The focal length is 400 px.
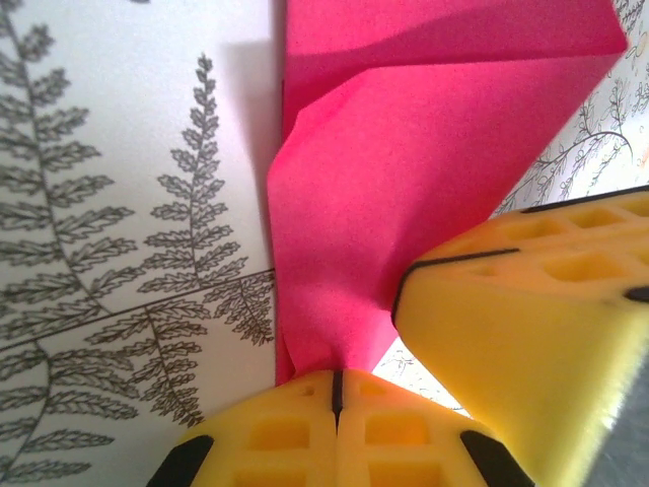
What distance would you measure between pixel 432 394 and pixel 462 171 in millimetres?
89

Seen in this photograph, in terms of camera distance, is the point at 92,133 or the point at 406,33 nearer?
the point at 92,133

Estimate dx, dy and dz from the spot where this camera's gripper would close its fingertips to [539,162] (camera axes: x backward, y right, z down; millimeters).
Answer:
(-36, 68, -61)

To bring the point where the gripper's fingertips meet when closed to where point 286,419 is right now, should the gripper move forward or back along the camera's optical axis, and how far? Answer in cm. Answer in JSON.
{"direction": "back", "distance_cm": 2.4}

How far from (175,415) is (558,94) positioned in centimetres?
9.8

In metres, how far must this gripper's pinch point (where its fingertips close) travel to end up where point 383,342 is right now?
0.016

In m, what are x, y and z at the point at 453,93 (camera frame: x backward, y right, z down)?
(-0.071, 0.023, -0.027)

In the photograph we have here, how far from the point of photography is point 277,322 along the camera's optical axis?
76 mm

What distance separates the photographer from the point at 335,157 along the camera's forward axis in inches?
2.58

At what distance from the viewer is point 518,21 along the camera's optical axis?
0.077 metres

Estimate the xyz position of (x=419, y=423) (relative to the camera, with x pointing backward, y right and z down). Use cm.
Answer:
(-6.9, 1.6, 3.1)

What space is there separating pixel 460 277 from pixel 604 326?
0.022 meters

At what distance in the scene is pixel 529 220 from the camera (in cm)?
8.7

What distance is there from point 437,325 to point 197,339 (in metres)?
0.042

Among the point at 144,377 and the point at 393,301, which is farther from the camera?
the point at 393,301

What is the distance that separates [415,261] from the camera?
3.20 inches

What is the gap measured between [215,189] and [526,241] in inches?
2.37

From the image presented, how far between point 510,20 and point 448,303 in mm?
56

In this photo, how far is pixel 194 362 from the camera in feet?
0.217

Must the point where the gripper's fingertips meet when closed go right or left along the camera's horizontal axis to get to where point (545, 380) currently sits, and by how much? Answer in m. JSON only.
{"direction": "right", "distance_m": 0.030}

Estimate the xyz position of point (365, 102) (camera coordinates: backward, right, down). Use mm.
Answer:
(-64, 6, -23)

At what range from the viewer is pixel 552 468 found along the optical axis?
0.193ft

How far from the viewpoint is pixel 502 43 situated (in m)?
0.076

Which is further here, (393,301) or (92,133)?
(393,301)

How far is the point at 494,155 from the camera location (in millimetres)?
82
